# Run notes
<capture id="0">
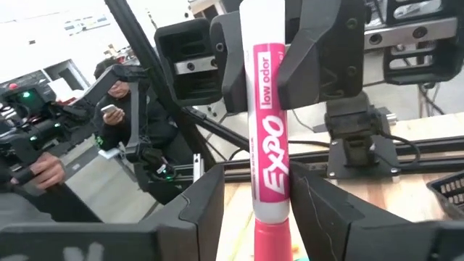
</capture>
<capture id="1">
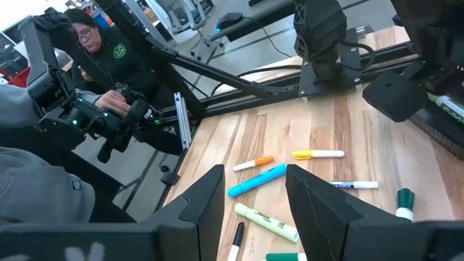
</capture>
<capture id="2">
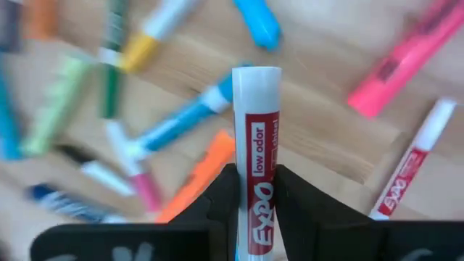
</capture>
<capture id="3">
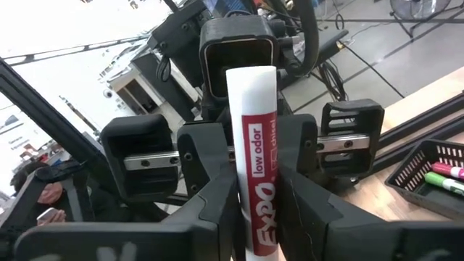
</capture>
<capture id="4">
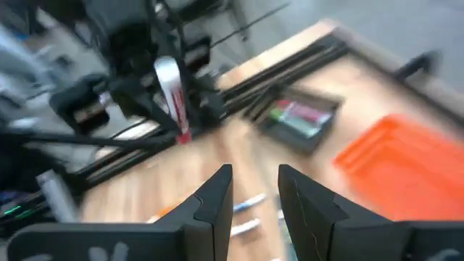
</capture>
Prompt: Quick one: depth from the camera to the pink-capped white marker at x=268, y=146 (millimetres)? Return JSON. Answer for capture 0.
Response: {"answer_mm": 95}

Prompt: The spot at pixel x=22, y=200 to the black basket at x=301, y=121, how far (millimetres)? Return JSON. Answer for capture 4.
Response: {"answer_mm": 767}

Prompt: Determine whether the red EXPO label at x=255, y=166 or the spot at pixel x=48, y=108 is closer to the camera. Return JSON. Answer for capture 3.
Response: {"answer": "red EXPO label at x=255, y=166"}

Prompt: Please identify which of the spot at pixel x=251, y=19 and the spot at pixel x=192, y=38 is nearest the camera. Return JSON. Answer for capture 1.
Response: {"answer": "spot at pixel x=251, y=19"}

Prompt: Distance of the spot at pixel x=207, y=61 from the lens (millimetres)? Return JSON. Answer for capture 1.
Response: {"answer_mm": 3208}

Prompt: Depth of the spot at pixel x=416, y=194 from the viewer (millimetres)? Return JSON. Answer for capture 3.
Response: {"answer_mm": 338}

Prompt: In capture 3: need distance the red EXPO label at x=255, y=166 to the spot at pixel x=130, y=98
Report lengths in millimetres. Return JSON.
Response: {"answer_mm": 4524}

